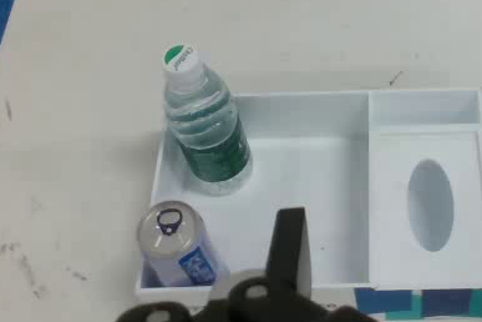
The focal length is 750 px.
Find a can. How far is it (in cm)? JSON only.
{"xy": [179, 247], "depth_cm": 57.0}
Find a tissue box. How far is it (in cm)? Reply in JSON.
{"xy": [430, 206], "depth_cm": 64.4}
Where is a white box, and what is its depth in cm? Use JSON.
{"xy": [325, 111], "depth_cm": 72.6}
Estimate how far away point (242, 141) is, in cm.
69.2
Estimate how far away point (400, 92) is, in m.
0.701
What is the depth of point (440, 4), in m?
0.866
